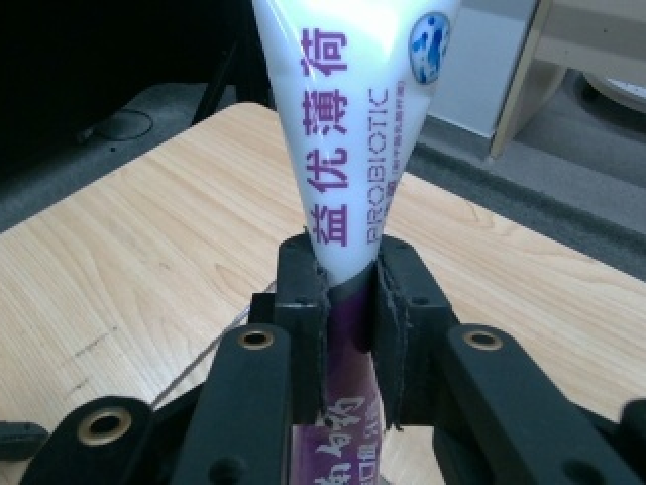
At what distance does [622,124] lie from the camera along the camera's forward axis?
4.957 feet

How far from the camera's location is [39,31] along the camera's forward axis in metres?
1.125

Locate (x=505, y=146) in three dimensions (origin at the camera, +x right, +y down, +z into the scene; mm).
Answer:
(573, -302, 1401)

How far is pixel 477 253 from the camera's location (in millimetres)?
332

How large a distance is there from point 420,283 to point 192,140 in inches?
15.51

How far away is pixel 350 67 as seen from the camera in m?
0.069

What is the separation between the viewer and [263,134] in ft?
1.437

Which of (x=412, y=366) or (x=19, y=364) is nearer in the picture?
(x=412, y=366)

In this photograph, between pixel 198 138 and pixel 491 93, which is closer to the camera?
pixel 198 138

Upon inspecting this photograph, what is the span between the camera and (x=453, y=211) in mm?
363

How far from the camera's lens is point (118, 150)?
147.2 cm

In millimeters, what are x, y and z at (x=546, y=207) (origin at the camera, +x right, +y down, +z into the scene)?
(623, -99, 1251)

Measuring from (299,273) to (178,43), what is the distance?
5.342 ft

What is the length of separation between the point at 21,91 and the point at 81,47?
21.1cm

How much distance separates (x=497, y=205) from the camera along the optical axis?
1.266 metres

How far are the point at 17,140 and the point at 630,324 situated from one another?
1480mm

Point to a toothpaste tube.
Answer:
(352, 112)

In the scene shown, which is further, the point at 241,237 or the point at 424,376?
the point at 241,237
